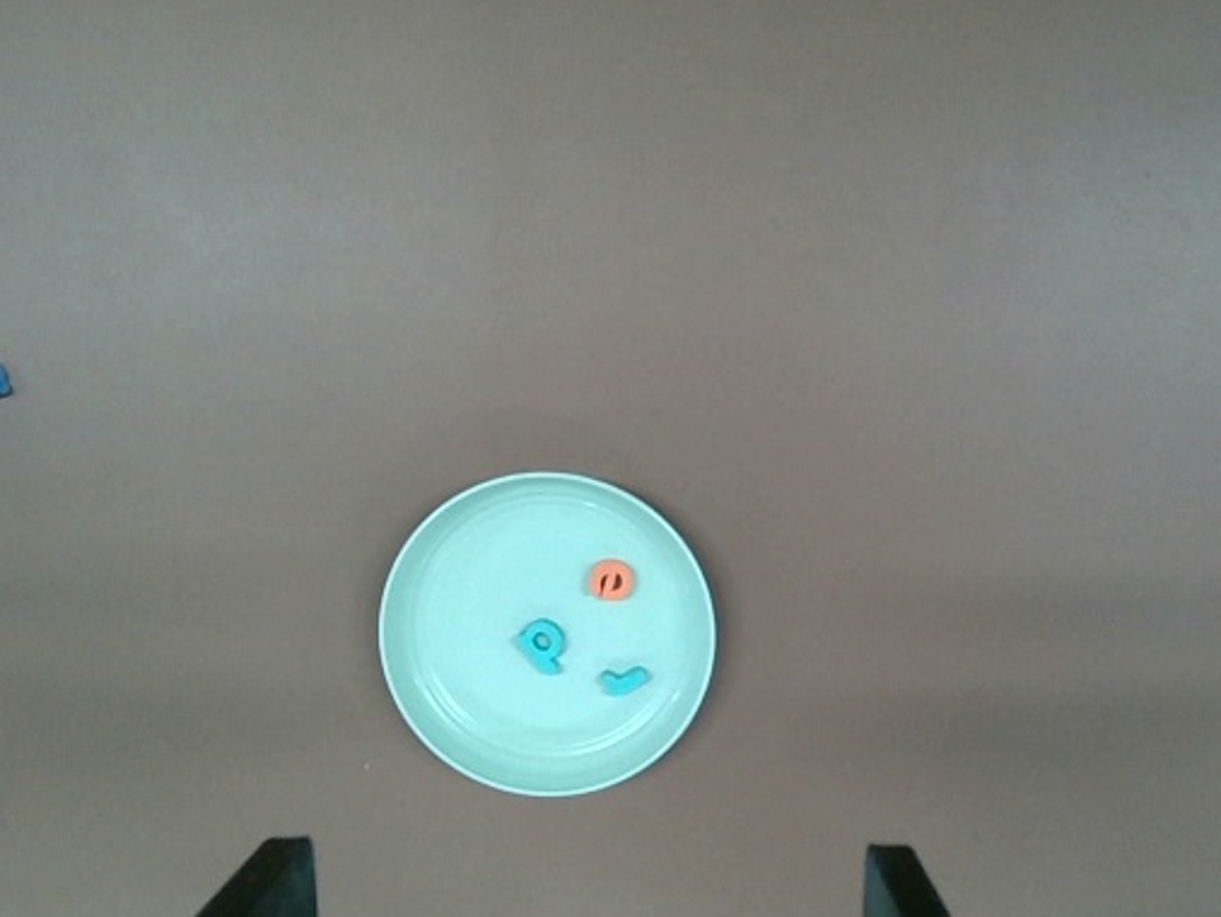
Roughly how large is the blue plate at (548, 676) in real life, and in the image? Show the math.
Physical size ~ 19.9 cm
Edges: (380, 634), (715, 634)
Size in the image = 715 - 380 = 335 px
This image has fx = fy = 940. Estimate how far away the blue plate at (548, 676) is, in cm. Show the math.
Depth = focal length * physical size / size in the image = 940 * 19.9 / 335 = 55.8 cm
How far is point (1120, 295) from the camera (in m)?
0.539
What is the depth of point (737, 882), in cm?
60.0
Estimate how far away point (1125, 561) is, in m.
0.564
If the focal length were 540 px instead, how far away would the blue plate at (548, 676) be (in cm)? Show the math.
Depth = focal length * physical size / size in the image = 540 * 19.9 / 335 = 32.1 cm
